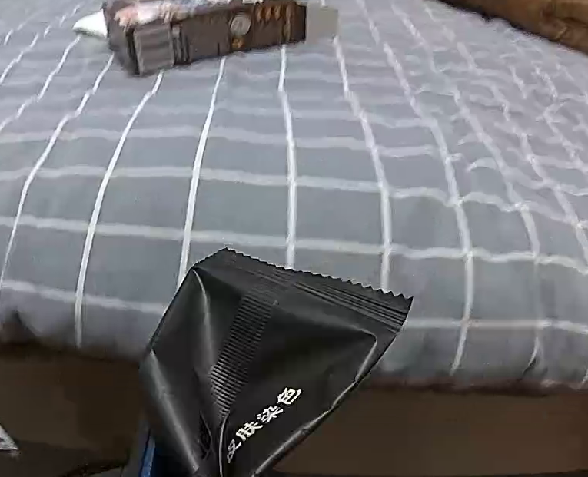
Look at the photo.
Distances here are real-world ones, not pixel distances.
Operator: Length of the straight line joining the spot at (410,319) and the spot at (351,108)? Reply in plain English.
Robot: approx 15.8 cm
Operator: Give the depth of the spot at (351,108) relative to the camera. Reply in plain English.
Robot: About 32.1 cm from the camera.
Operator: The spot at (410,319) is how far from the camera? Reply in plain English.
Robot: I'd say 23.2 cm.
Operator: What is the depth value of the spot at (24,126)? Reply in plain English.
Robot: About 28.4 cm from the camera.
